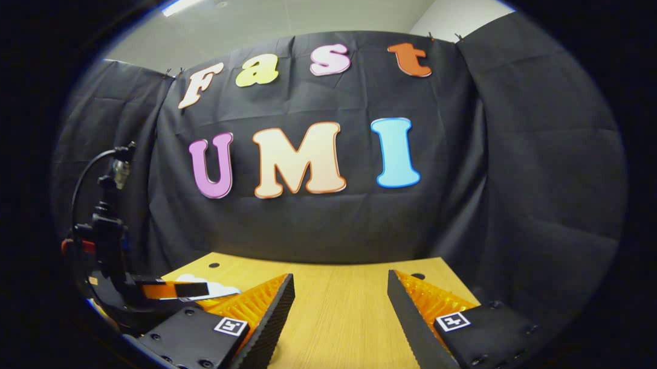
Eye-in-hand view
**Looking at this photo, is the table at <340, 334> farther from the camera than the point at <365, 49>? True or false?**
false

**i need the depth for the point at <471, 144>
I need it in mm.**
705 millimeters

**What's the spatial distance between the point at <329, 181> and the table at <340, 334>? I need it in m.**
0.599 meters

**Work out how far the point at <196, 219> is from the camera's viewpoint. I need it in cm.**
80.0 centimeters

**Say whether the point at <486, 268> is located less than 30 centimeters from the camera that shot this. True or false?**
false

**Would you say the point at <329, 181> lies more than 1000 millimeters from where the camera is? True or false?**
false

